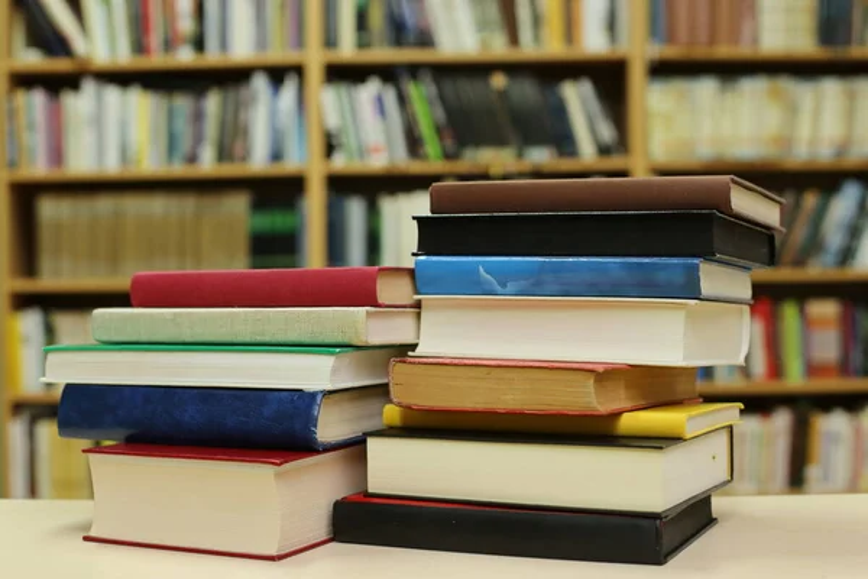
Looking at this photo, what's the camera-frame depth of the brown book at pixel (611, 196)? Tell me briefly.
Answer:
Estimated at 118.0 centimetres.
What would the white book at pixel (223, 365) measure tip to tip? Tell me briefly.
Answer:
I'd put the white book at pixel (223, 365) at 25.7 centimetres.
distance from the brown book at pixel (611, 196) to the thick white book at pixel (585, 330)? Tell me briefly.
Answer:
They're about 9.6 centimetres apart.
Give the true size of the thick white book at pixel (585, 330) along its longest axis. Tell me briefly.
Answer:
It comes to about 23.2 centimetres.
